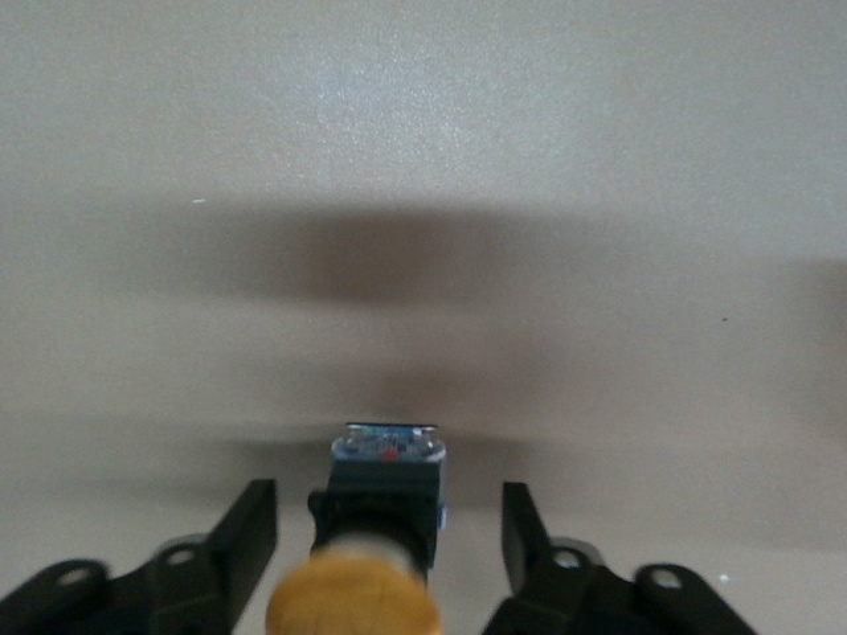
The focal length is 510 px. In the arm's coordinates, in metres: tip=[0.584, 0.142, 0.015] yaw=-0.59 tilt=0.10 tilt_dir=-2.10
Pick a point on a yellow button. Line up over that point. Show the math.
Yellow button: at (352, 598)
Spot straight below the gripper: (395, 473)
Gap right in the image ≈ -0.004 m
Gap up in the image ≈ 0.021 m, after correcting for the viewing angle (in raw pixels, the point is below the landing spot)
Image right, in the arm's axes = (cos(yaw), sin(yaw)) = (cos(-0.59), sin(-0.59)) = (0.831, -0.556)
Image up, in the arm's axes = (-sin(yaw), cos(yaw)) = (0.556, 0.831)
Move = gap right · image right + gap up · image up = -0.004 · (0.831, -0.556) + 0.021 · (0.556, 0.831) = (0.008, 0.020) m
Goal = tip + move = (0.584, 0.142) + (0.008, 0.020) = (0.592, 0.162) m
Length of the move = √(0.008² + 0.020²) = 0.022 m
Lined up to begin with (within 0.02 m)? 0.022 ≥ 0.02, so no
